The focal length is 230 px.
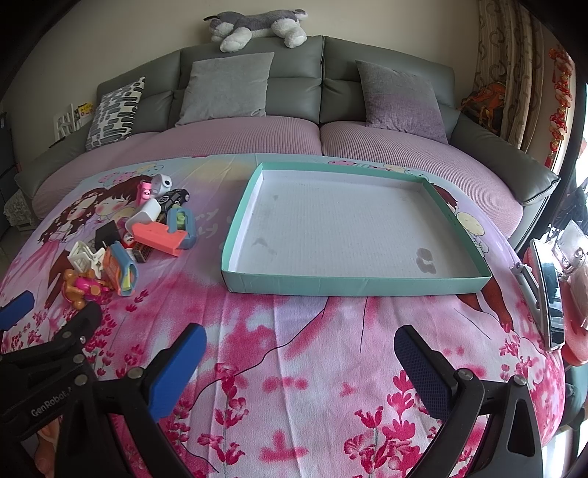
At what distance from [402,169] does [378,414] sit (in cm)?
48.5

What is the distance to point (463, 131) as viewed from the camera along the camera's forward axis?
796 mm

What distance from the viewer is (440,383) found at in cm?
6.1

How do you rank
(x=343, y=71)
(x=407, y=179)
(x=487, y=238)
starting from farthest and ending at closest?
(x=343, y=71)
(x=407, y=179)
(x=487, y=238)

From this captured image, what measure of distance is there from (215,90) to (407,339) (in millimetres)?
1068

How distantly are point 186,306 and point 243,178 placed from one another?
0.25 meters

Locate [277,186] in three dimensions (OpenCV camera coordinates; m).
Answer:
(-0.033, -0.115, 0.343)

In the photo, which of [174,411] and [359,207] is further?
[359,207]

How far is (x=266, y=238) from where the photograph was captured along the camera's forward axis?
26.0cm

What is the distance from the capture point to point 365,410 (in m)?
0.13

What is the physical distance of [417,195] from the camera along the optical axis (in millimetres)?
348

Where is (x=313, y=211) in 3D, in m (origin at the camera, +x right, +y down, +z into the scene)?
(0.021, -0.065, 0.299)

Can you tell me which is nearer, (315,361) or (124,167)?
(315,361)

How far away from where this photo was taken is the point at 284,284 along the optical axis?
196 mm

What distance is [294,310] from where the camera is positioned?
19.7 centimetres

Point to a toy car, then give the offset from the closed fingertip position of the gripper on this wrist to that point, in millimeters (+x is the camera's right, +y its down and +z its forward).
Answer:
(175, 198), offset (-187, -130, 169)

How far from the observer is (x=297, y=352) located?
16.8 centimetres

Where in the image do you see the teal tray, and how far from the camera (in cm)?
[353, 285], 19.5 cm

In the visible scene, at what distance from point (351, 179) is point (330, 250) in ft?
0.56
